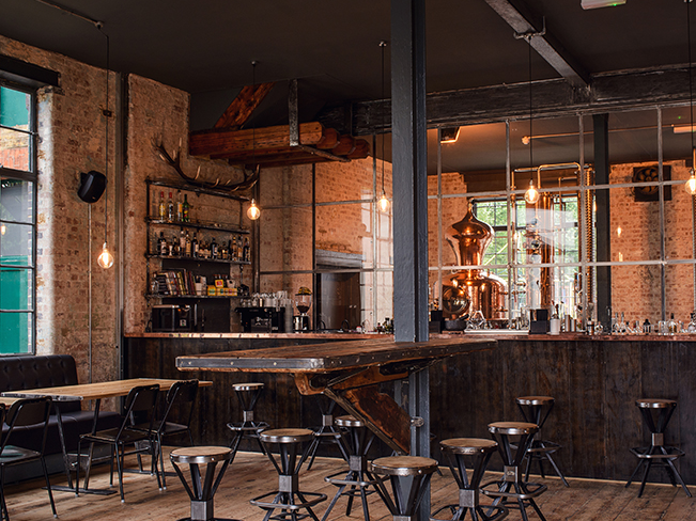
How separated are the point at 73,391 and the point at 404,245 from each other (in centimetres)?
311

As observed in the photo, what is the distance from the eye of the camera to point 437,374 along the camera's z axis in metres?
6.94

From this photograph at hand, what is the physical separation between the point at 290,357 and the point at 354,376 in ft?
1.56

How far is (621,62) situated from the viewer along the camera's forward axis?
8.35 m

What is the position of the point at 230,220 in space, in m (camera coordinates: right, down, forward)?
(-1.50, -0.51, 10.22)

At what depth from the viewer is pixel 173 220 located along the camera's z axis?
9182mm

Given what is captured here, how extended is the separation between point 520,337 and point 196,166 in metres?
4.91

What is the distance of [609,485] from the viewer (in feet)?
20.2

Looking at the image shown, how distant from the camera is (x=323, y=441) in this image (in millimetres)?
7424

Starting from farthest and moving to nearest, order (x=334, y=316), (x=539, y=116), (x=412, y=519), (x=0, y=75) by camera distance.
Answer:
1. (x=334, y=316)
2. (x=539, y=116)
3. (x=0, y=75)
4. (x=412, y=519)

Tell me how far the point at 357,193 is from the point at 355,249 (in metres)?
1.00

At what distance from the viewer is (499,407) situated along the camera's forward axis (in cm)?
672

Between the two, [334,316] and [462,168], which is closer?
[334,316]

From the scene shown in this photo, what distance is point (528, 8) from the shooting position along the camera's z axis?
6708mm

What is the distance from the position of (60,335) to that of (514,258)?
19.7ft

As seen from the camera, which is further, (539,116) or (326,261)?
(326,261)

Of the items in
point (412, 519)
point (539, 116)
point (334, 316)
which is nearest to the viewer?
point (412, 519)

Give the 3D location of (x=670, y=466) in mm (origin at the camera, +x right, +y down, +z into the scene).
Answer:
(2525, 1612, 5883)

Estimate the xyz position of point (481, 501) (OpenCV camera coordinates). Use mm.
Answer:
(1000, 1807, 5738)

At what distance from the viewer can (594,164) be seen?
30.1 ft

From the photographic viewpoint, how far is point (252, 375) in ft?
27.6

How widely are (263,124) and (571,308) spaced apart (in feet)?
17.6
